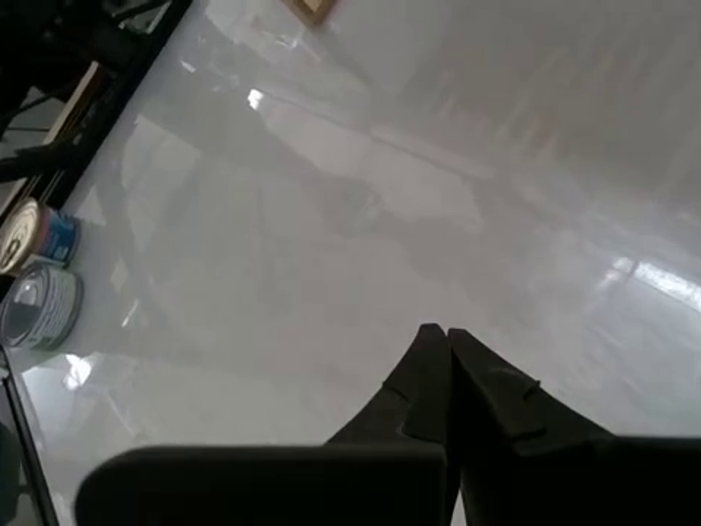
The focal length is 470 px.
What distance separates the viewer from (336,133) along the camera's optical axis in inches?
14.19

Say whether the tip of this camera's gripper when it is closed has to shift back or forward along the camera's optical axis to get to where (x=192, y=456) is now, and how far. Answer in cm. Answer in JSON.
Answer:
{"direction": "back", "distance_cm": 7.2}

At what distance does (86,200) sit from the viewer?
572 millimetres

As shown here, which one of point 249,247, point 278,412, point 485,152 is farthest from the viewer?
point 249,247

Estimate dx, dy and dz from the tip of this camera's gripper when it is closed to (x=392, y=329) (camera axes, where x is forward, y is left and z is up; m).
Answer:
(0.170, -0.003, -0.021)

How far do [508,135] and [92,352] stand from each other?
417 mm

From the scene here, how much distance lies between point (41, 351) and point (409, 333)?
1.422 ft

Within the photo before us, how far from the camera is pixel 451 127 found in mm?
297

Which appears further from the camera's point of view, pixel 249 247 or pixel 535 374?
pixel 249 247

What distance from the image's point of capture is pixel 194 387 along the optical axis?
36.3cm

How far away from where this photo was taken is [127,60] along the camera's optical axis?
1.945 ft

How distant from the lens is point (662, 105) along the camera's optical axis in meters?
0.222

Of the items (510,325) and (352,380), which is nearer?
(510,325)

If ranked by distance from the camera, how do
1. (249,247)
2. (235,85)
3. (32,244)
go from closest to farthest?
(249,247)
(235,85)
(32,244)

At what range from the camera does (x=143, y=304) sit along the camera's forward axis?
437mm

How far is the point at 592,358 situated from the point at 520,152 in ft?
0.404

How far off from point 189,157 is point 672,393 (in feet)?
1.448

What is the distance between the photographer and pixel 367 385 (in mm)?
275

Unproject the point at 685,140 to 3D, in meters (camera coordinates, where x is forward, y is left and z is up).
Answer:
(0.211, -0.164, 0.060)

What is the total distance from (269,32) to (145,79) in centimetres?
21.4

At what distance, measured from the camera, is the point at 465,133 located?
29.0 cm

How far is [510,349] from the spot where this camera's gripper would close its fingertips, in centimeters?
14.0

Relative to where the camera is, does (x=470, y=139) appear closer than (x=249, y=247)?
Yes

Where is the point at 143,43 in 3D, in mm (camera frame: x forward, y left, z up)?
(586, 245, 263)

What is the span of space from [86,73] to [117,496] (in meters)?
0.810

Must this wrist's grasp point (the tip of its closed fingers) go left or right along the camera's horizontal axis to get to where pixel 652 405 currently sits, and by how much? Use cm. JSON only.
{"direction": "right", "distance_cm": 10.8}

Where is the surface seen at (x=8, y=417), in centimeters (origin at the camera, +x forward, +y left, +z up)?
(51.5, 34.9, -15.8)
